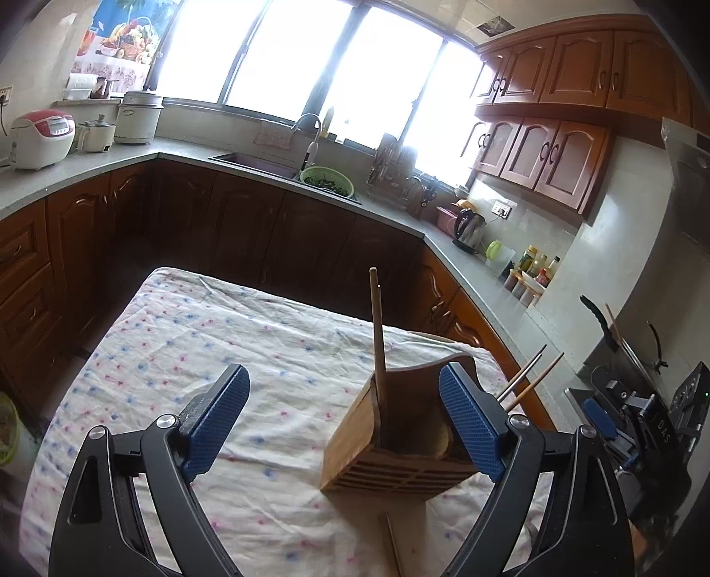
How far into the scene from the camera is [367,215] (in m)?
1.256

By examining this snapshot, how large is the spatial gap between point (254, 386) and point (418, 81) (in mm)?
2122

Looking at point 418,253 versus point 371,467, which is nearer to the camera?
point 371,467

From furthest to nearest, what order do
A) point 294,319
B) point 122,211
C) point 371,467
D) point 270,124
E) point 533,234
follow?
point 270,124
point 533,234
point 122,211
point 294,319
point 371,467

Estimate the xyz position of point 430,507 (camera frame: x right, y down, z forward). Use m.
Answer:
(0.110, 0.268, 0.248)

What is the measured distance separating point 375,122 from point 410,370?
190.2cm

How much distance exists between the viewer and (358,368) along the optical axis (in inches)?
16.83

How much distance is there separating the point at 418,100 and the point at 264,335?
1.959 m

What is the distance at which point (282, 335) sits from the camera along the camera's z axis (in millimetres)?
421

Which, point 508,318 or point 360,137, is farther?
point 360,137

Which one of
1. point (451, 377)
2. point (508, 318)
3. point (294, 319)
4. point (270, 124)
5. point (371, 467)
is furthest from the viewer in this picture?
point (270, 124)

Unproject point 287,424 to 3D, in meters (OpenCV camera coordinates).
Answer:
(-0.065, 0.158, 0.296)

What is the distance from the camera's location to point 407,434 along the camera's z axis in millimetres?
241

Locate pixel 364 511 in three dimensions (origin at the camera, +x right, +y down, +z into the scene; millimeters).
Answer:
(25, 239, 227)

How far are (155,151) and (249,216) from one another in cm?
62.1

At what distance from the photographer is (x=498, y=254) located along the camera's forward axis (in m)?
1.195

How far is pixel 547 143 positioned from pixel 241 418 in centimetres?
146.5

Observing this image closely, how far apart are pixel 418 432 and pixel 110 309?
1408 mm

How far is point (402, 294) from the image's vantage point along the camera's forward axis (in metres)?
1.373

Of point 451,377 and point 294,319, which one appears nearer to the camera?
point 451,377

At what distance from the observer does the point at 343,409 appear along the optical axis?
34.6cm

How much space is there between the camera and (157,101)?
0.944 m

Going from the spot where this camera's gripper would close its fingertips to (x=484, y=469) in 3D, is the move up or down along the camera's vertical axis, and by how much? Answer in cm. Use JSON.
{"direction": "down", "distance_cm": 2.2}

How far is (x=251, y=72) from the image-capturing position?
139.5cm

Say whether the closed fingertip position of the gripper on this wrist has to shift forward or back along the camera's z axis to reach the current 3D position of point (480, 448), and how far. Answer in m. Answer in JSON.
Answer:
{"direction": "back", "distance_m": 0.059}

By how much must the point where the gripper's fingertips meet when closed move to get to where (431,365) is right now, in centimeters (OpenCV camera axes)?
(7.9, 3.0, 9.4)

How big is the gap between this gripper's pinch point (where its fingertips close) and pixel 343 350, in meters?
0.323
